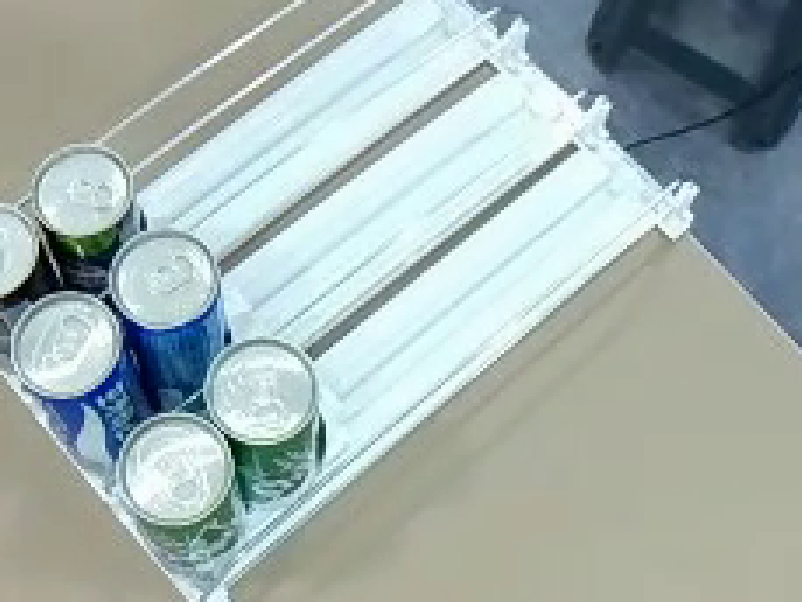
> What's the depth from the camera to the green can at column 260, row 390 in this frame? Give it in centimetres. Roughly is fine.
56
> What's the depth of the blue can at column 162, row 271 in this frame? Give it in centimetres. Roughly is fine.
51
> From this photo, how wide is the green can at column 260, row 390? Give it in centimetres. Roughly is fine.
4
